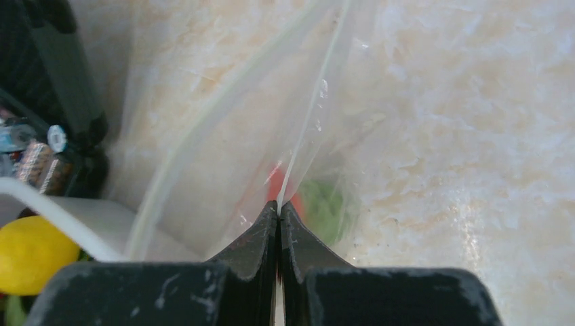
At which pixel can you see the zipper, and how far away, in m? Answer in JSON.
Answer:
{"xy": [302, 142], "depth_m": 0.362}

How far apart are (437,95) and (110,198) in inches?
18.92

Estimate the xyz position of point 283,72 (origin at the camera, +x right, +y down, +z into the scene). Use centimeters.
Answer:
(-0.5, -11.8, 37.5)

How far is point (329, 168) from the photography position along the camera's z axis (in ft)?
1.13

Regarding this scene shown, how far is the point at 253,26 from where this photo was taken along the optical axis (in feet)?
1.31

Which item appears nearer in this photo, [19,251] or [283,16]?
[19,251]

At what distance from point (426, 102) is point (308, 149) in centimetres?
14.0

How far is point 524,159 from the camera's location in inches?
11.07

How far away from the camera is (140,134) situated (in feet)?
1.47

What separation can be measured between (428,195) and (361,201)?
0.229 feet

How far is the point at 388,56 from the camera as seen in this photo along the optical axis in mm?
334

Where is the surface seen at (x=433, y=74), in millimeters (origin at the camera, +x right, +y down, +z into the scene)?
(158, -98, 316)

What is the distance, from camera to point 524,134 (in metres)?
0.28

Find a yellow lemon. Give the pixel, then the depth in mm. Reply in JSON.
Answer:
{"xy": [30, 251], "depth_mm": 274}

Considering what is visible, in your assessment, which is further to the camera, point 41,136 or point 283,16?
point 41,136

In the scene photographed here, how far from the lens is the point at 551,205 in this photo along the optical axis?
0.888ft

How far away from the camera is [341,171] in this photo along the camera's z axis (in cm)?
33.9

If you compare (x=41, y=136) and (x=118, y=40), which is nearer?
(x=41, y=136)

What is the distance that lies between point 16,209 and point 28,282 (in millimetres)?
130
